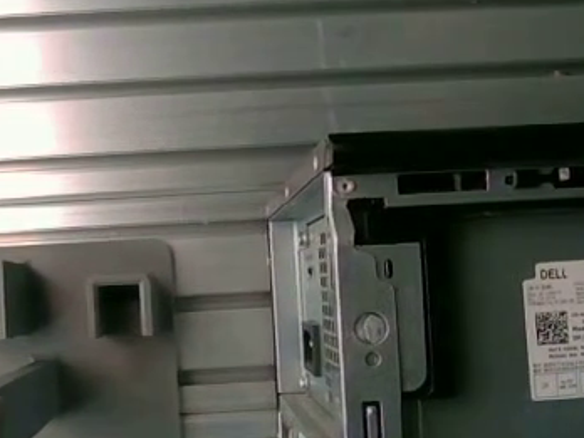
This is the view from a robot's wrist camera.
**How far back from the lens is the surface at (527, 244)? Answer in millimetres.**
Its depth is about 217 millimetres.

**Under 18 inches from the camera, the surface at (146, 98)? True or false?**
true

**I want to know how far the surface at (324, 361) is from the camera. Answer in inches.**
Close to 11.8 inches.

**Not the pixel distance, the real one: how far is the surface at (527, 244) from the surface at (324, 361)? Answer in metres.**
approx 0.115 metres

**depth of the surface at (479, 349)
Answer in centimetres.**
The depth is 21.2 centimetres.

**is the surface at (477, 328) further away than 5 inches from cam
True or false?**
true

